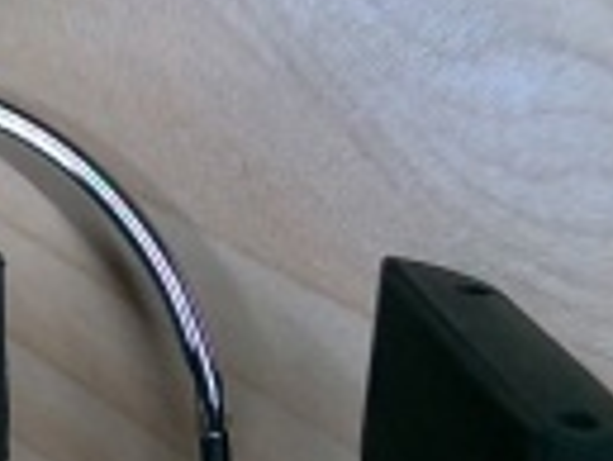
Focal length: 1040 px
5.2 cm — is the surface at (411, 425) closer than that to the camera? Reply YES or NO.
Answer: NO
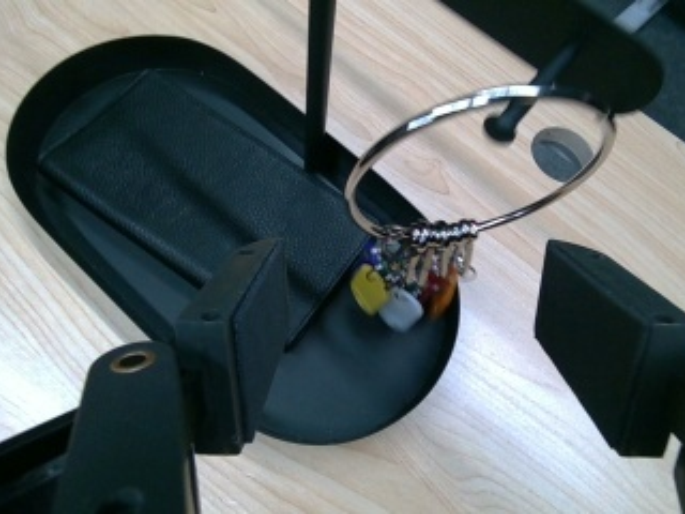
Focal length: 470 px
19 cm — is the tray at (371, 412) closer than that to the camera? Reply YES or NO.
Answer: NO
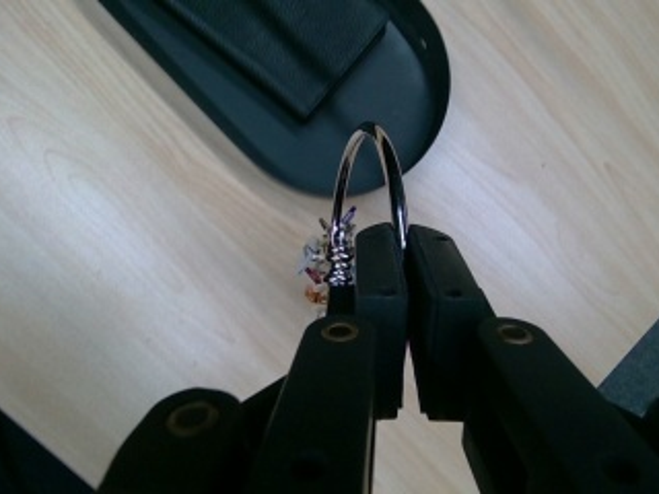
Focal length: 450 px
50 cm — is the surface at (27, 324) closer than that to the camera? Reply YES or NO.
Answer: YES
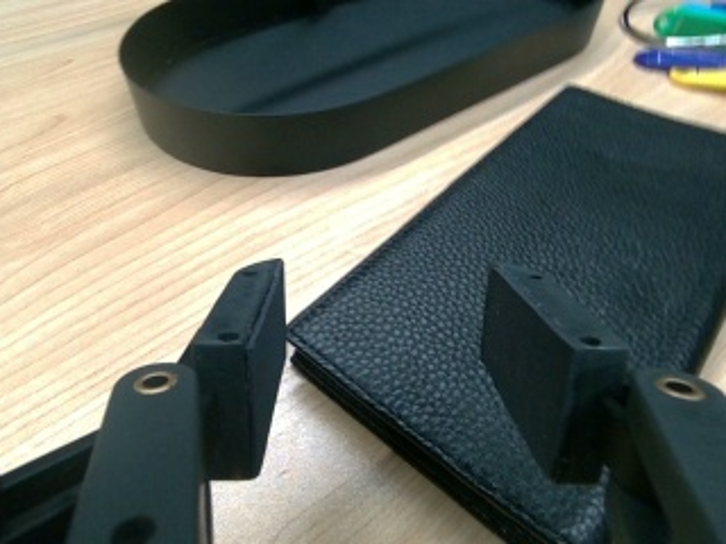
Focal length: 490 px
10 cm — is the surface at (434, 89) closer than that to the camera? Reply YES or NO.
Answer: NO
